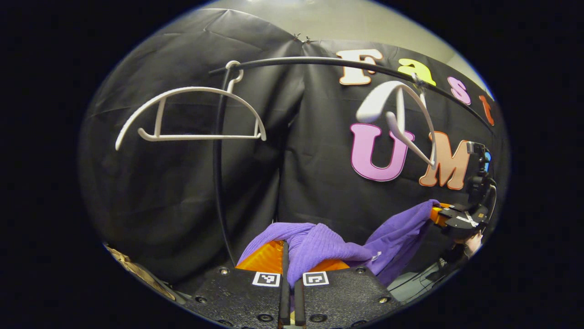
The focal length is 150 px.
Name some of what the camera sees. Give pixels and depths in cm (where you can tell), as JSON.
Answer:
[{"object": "black rail", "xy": [319, 61], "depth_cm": 18.2}, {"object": "bare white hanger", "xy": [401, 119]}, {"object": "purple ribbed garment", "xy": [319, 245], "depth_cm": 9.9}]

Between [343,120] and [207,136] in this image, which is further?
[343,120]

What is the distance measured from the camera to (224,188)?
533mm

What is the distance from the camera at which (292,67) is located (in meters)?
0.64

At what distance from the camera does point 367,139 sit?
1.874 ft

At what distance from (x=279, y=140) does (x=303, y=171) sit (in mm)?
213

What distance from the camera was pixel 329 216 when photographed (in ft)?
2.26

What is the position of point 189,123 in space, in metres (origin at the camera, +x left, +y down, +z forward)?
(0.324, -0.157, 0.354)

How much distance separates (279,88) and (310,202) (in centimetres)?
67.3

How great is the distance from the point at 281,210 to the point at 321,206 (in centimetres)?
26.5

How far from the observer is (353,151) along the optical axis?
0.61 m

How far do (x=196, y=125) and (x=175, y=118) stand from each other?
0.08 metres

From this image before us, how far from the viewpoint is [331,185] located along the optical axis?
67.6 cm

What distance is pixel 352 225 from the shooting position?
63.5cm

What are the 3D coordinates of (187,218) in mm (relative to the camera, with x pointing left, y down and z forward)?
(389, 211, 407)

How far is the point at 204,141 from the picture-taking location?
16.49 inches

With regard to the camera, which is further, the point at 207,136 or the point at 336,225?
the point at 336,225

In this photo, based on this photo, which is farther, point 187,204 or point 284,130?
point 284,130
